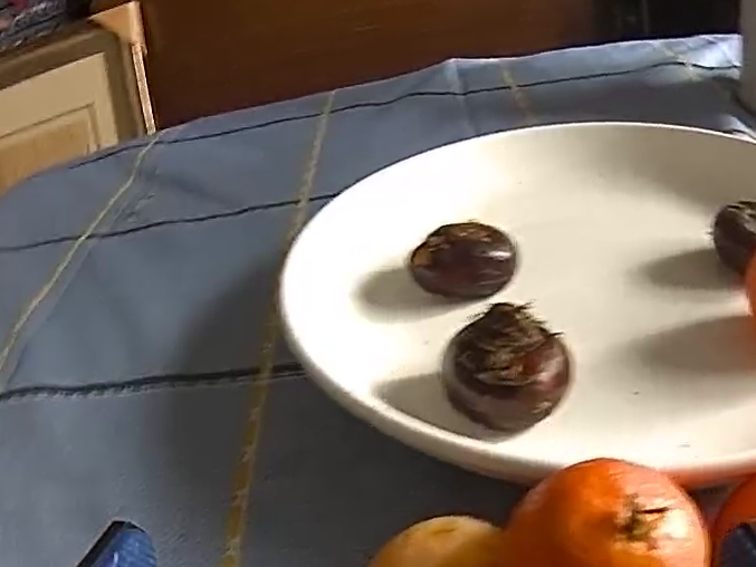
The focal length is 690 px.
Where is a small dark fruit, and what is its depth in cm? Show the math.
Location: (509, 372)
Edges: (459, 331), (553, 410)
Size in the image = sqrt((553 - 459)**2 + (410 - 331)**2) = 123 px
Actual size ~ 3.8 cm
Distance from the camera = focal length * actual size / size in the image = 690 * 3.8 / 123 = 21.3 cm
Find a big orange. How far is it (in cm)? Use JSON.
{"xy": [602, 558], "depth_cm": 12.3}
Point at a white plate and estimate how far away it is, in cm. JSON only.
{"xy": [609, 210], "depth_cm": 33.2}
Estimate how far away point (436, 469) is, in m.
0.220
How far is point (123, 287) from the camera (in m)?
0.353
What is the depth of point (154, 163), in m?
0.514
